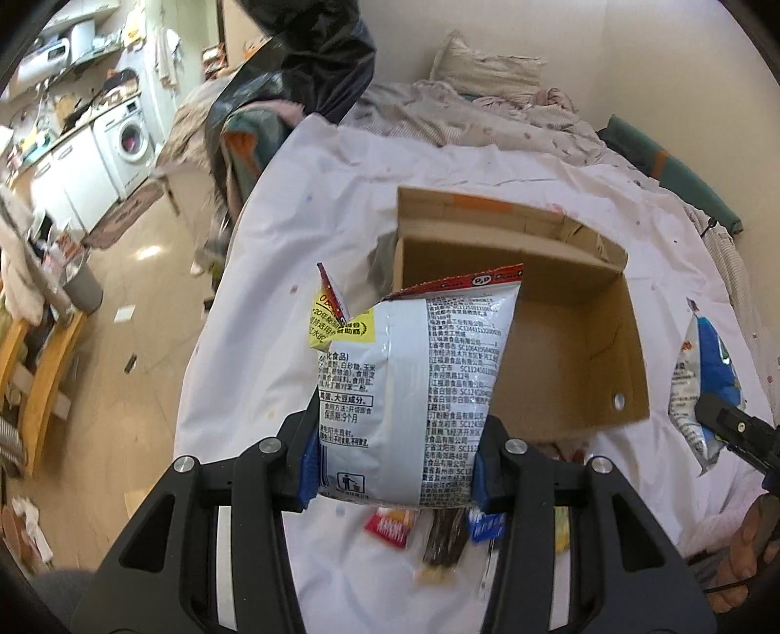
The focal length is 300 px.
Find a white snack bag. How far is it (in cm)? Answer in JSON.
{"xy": [407, 373], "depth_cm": 8.3}
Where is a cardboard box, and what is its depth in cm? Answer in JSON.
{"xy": [573, 377], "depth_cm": 32.7}
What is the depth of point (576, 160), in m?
0.767
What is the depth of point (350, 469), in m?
0.081
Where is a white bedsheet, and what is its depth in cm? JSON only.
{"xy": [323, 201], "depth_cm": 46.4}
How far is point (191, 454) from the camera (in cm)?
25.0
